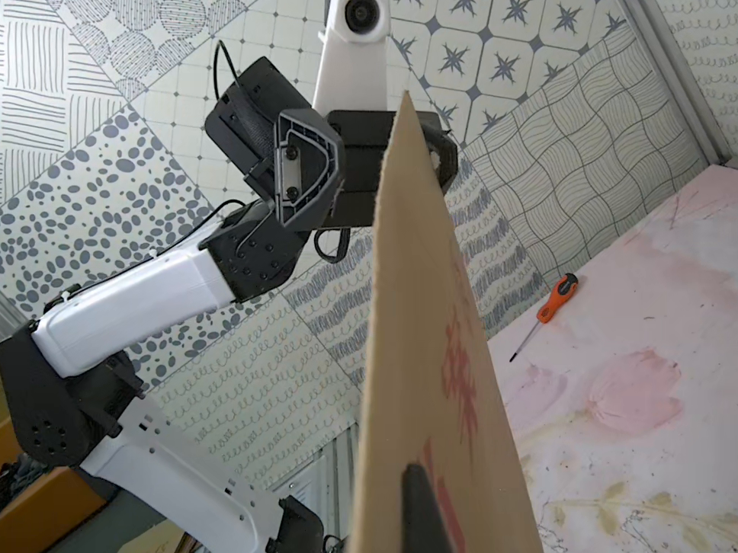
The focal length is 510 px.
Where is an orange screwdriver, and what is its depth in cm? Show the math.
Pixel: (566, 287)
Opposite edges: (509, 360), (575, 275)
Span in pixels = sqrt((575 - 509)^2 + (360 - 275)^2) = 108 px
Physical span: about 15.5 cm
Distance from the camera = focal length * physical span / span in pixels = 510 * 15.5 / 108 = 73.2 cm
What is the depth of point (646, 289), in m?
0.69
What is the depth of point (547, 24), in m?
0.77
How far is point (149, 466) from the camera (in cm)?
46.6
